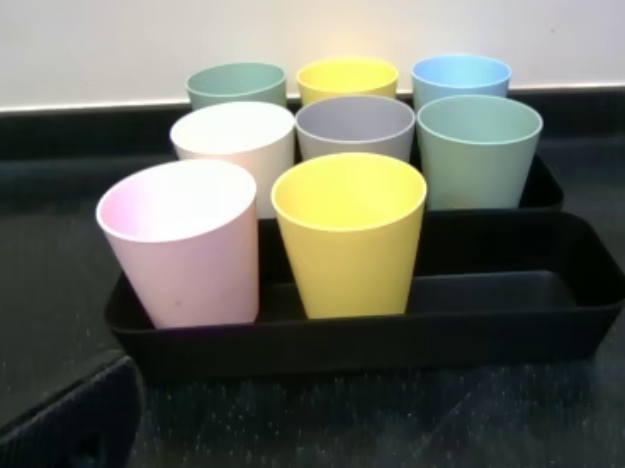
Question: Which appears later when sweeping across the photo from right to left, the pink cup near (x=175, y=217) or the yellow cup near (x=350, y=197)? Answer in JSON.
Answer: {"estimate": "the pink cup"}

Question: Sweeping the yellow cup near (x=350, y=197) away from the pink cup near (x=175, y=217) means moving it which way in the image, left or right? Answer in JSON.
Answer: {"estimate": "right"}

